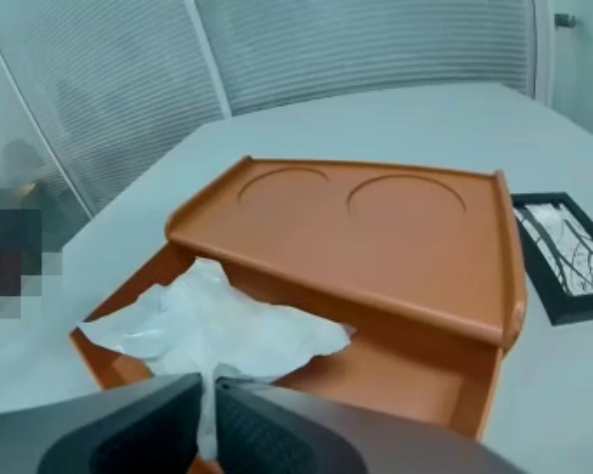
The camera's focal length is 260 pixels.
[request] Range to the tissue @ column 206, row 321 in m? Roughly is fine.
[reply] 0.12 meters
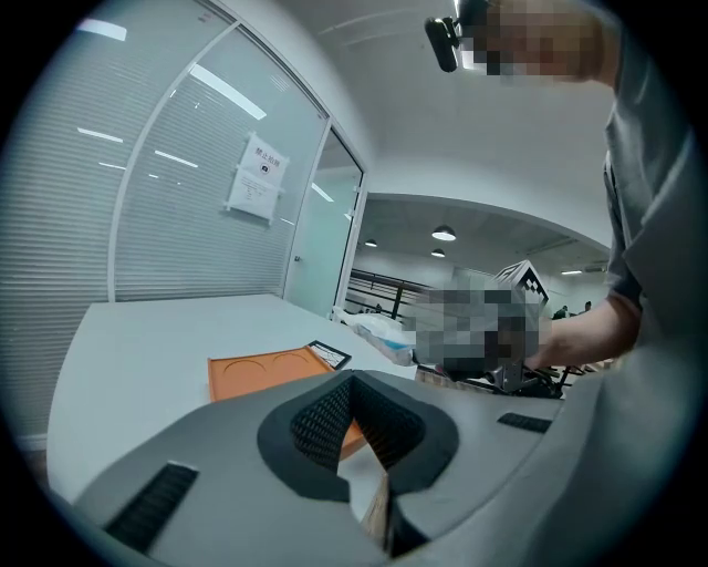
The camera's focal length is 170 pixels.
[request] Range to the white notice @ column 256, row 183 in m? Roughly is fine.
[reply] 0.84 meters
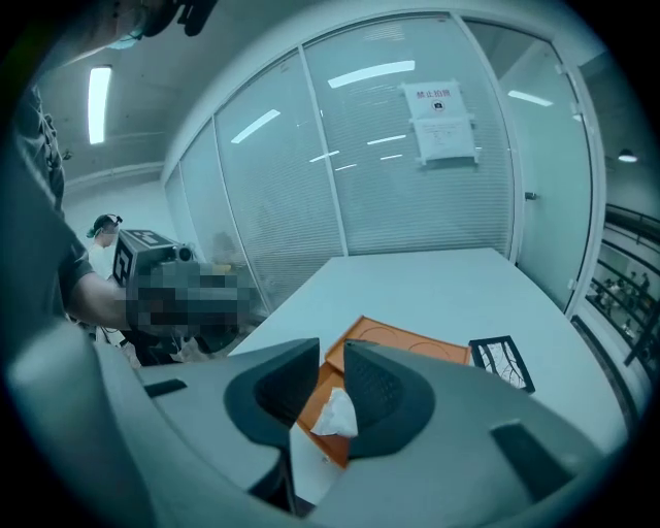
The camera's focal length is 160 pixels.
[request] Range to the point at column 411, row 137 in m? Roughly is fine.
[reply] 0.66 meters
